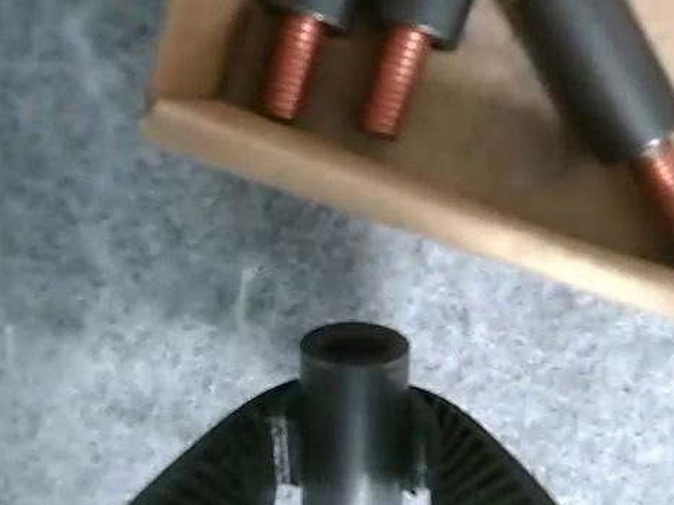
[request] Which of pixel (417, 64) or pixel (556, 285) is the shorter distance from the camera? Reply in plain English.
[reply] Pixel (417, 64) is closer to the camera.
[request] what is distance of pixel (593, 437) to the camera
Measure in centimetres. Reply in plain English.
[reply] That's 15.6 centimetres.
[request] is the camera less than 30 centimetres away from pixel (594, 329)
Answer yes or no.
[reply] Yes
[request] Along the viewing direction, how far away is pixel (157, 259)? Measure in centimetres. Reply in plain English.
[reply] 14.7 centimetres from the camera.
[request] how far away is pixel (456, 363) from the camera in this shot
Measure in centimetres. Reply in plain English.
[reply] 15.2 centimetres from the camera.
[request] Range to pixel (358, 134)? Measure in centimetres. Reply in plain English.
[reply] I'd estimate 14.1 centimetres.
